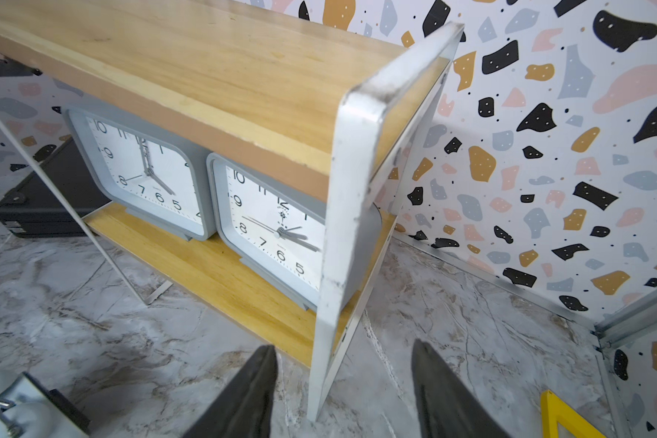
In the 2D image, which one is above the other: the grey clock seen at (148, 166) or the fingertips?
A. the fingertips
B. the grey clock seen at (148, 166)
B

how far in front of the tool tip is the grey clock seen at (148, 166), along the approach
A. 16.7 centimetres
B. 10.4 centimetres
A

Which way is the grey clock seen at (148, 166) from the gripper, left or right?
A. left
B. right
A

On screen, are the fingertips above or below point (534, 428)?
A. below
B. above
B

